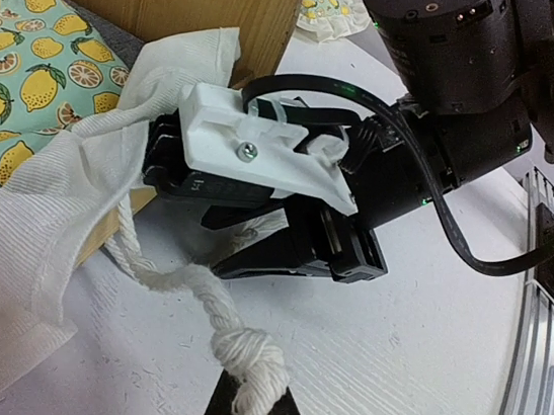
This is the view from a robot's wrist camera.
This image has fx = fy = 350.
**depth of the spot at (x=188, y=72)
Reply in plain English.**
The distance between the camera and the spot at (x=188, y=72) comes out to 13.6 cm.

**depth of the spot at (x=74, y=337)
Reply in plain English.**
The distance between the camera and the spot at (x=74, y=337) comes out to 16.8 cm.

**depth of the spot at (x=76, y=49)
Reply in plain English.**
The distance between the camera and the spot at (x=76, y=49) comes out to 15.6 cm.

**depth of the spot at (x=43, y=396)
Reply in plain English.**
The distance between the camera and the spot at (x=43, y=396) comes out to 14.1 cm.

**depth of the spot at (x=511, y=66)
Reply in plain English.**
The distance between the camera and the spot at (x=511, y=66) comes out to 10.7 cm.

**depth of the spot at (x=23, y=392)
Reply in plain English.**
The distance between the camera and the spot at (x=23, y=392) comes out to 13.7 cm.

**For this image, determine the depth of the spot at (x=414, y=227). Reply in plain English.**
From the lens, the spot at (x=414, y=227) is about 33.2 cm away.

